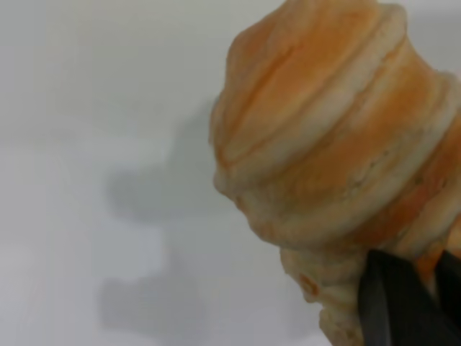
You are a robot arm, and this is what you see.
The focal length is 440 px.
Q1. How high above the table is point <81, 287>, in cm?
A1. 0.0 centimeters.

